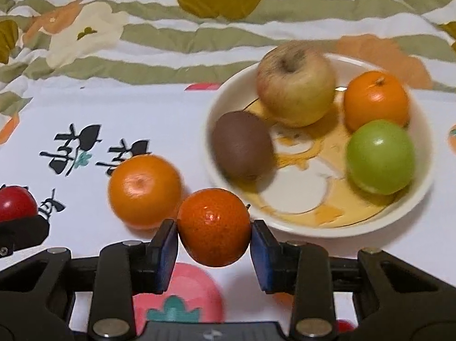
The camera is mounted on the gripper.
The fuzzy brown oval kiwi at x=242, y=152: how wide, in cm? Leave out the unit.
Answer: 4.9
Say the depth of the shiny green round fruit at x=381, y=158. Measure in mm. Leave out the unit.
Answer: 220
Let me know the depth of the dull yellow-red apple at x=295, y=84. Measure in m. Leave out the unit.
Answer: 0.264
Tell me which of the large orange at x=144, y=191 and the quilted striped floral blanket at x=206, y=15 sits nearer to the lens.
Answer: large orange
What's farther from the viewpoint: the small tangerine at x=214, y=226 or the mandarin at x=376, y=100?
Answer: mandarin
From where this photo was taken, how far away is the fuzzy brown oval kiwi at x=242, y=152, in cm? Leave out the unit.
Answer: 25.9
